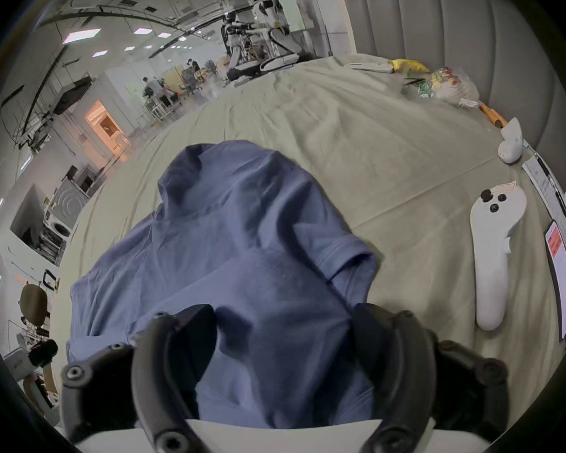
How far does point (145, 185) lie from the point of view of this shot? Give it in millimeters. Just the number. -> 339
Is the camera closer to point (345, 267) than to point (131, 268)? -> Yes
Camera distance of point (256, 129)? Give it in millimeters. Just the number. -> 292
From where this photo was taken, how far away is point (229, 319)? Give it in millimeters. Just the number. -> 106
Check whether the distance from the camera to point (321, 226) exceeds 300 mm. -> No
